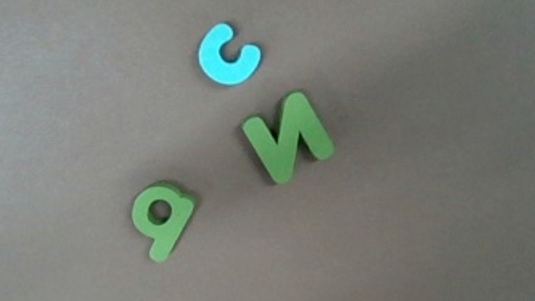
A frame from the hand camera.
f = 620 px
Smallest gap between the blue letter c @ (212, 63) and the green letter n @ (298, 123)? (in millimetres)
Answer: 15
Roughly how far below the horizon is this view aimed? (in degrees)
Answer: 78
